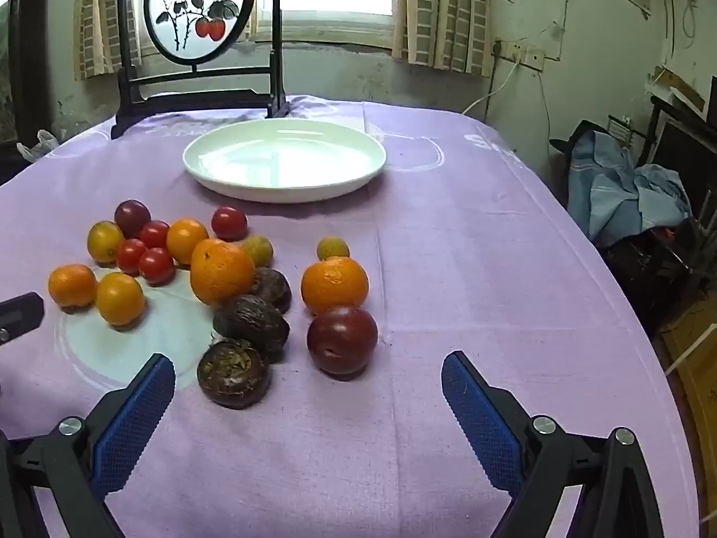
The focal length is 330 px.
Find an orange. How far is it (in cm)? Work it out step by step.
Pixel: (336, 280)
Edges: (301, 289), (367, 277)
Size in the image = sqrt((367 - 301)**2 + (289 - 277)**2) = 67 px
Actual size ~ 4.4 cm
Distance = focal length * actual size / size in the image = 330 * 4.4 / 67 = 21.7 cm
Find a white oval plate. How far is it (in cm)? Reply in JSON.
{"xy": [273, 160], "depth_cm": 42.8}
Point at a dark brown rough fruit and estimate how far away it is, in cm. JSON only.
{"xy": [234, 375], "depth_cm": 16.9}
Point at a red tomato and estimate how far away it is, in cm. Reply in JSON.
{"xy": [156, 263], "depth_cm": 24.3}
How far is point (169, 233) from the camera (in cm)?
26.1
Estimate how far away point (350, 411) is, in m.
0.17
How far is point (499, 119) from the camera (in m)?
1.03
